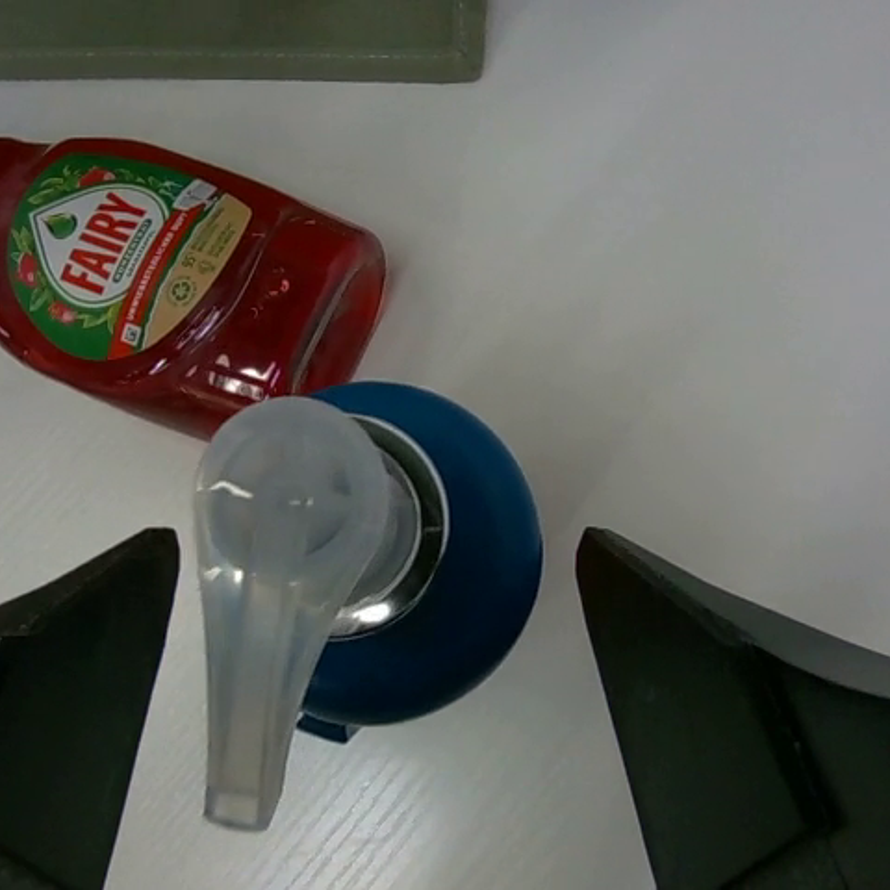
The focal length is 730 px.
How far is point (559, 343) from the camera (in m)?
0.258
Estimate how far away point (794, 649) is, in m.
0.084
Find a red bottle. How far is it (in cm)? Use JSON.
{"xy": [141, 273], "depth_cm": 23.0}
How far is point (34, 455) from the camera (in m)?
0.273
